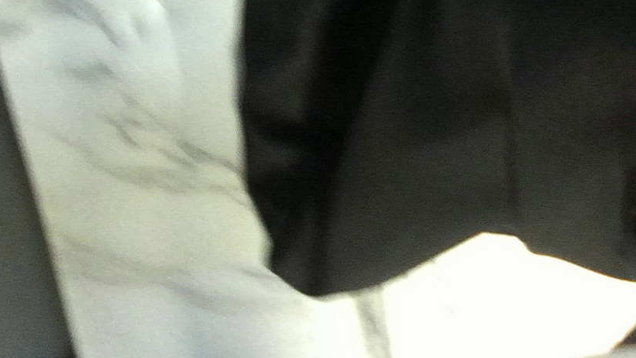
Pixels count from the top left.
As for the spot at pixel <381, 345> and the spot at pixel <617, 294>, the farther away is the spot at pixel <381, 345>.
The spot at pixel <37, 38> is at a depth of 39.2 cm.
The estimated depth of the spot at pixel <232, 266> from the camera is 41.5 cm.
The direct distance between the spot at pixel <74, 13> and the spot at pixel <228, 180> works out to 9.8 cm.
